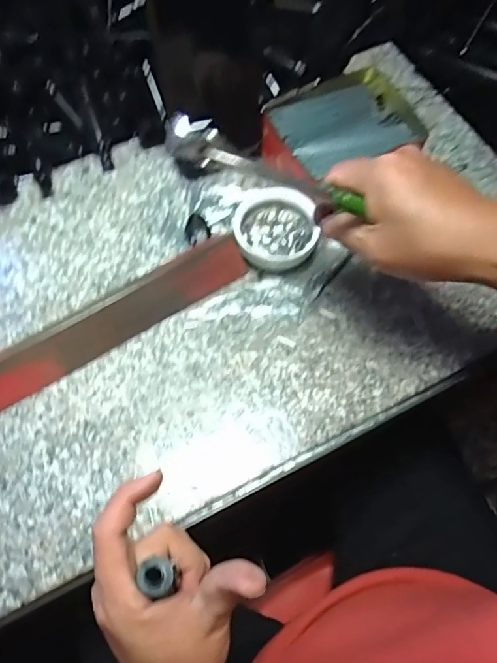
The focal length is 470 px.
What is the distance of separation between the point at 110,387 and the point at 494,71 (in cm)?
48.1

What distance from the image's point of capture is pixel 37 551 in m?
0.308

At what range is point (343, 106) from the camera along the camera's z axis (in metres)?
0.486

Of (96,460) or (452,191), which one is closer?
(452,191)

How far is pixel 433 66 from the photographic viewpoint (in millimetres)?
548

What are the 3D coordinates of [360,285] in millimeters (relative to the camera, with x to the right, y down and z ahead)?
(96, -34, 427)

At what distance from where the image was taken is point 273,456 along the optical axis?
34.8 cm

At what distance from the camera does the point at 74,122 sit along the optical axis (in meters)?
0.494

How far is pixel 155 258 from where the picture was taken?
44.2 centimetres

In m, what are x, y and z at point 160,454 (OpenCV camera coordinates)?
(-0.067, 0.096, 0.347)

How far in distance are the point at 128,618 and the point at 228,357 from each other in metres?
0.222

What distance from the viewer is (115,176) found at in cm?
48.7

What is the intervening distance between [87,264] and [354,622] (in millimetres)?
376

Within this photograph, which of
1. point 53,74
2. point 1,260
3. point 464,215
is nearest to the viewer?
point 464,215

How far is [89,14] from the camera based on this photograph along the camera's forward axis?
18.86 inches

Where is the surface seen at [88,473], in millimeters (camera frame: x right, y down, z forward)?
(-120, 109, 338)

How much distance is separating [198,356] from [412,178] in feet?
0.644

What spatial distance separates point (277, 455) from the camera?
34.9 centimetres

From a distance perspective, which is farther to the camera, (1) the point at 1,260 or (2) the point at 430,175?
(1) the point at 1,260

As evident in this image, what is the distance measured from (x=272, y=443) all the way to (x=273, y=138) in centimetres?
27.6

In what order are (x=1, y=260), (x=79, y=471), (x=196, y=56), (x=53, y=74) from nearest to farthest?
(x=79, y=471) < (x=1, y=260) < (x=53, y=74) < (x=196, y=56)

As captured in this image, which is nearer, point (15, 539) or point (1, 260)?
point (15, 539)

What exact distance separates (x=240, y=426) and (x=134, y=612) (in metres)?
0.172
